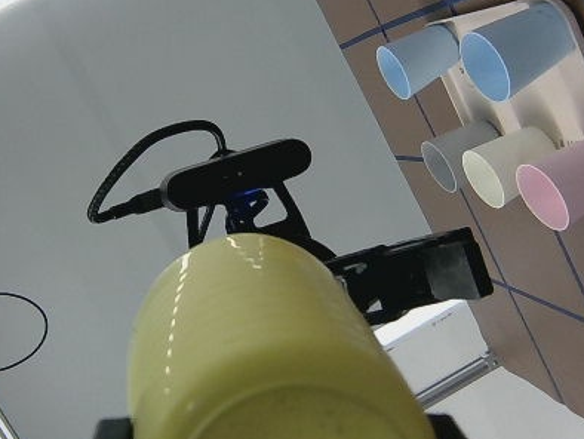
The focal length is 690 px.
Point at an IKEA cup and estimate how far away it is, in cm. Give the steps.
Pixel: (414, 60)
Edge pixels: (409, 35), (430, 82)
Size in the image = √((430 - 409)² + (82 - 35)²) = 51 px
True size ≈ 6.6 cm
Depth = focal length · true size / size in the image = 690 · 6.6 / 51 = 89.3 cm
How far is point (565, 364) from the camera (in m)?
1.093
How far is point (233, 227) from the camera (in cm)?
42.3
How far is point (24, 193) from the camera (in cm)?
240.9
